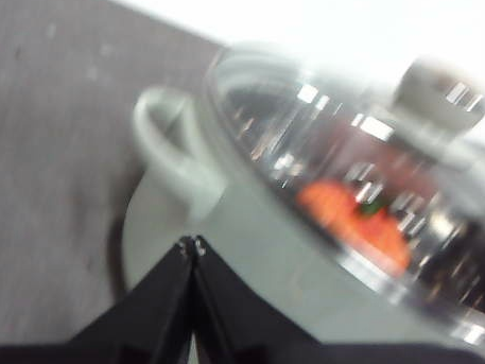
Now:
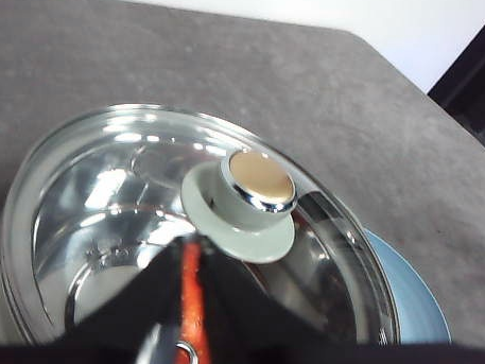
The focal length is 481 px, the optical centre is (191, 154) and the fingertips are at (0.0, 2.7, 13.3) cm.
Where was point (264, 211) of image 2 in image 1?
[458, 108]
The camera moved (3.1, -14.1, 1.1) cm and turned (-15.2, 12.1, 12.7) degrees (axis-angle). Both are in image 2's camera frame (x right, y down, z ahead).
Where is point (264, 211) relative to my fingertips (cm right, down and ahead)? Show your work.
In image 1: (458, 108)
Lens distortion: small
Corrected for the turn = (458, 108) rotated by (15.2, -12.1, -12.7) degrees = (322, -64)
Parallax in y = -64 - 211 = -275 px
Pixels from centre = -64 - 154 = -218 px
Depth = (focal length * move down - pixels from centre * move ahead) / parallax = (481 * (-14.1) - (-218) * 1.1) / (-275) = (-6782.1 - (-239.8)) / (-275) = -6542.3 / (-275) = 23.8 cm
Right of the camera = (x - centre x) * depth / focal length = (264 - 191) * 23.8 / 481 = 3.6 cm
Down from the camera = (y - centre y) * depth / focal length = (211 - 154) * 23.8 / 481 = 2.8 cm
From the fingertips = (right, down, depth) - fingertips = (3.6, 2.8, 23.8) - (0.0, 2.7, 13.3) = (3.6, 0.1, 10.5) cm
Between the fingers? no
